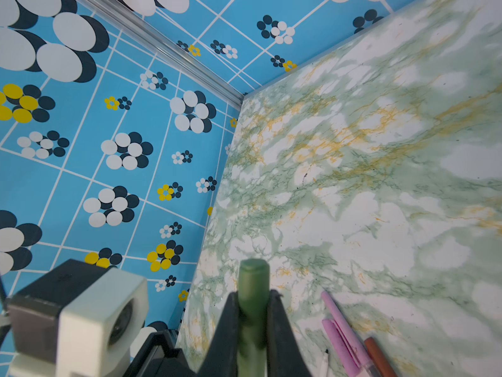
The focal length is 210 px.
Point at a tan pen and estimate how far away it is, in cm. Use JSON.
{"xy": [375, 352], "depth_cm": 22.2}
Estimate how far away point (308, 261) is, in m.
0.327
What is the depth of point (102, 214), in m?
0.534
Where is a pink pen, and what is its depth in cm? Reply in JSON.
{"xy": [360, 364], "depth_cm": 23.4}
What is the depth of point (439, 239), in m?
0.218
